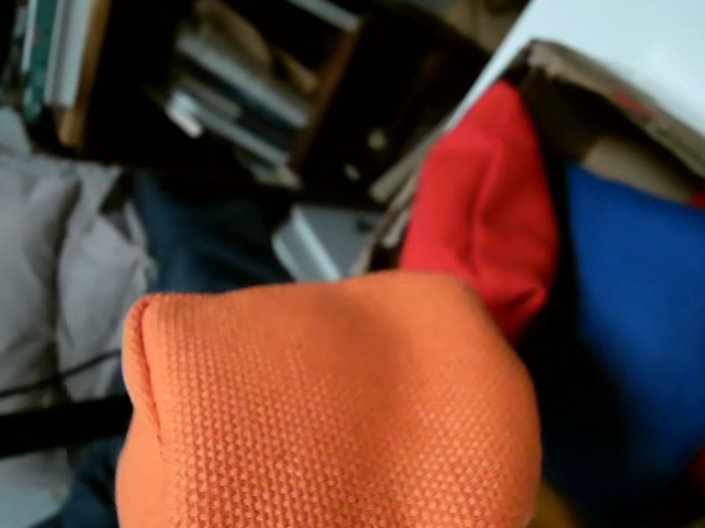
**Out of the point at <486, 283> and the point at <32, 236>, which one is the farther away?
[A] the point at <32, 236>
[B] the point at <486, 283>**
A

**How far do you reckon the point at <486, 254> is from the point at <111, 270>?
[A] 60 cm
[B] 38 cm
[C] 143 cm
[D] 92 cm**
A

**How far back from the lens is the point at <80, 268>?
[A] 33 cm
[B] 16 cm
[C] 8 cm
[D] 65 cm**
D

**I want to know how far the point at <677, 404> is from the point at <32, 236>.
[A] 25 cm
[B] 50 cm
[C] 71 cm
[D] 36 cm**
C

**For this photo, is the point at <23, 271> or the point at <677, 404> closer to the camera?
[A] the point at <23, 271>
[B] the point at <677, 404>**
B

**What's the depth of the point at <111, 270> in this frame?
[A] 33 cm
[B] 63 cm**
B

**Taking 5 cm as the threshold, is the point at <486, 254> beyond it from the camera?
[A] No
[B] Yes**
B

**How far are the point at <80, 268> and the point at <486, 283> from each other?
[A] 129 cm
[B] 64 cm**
B

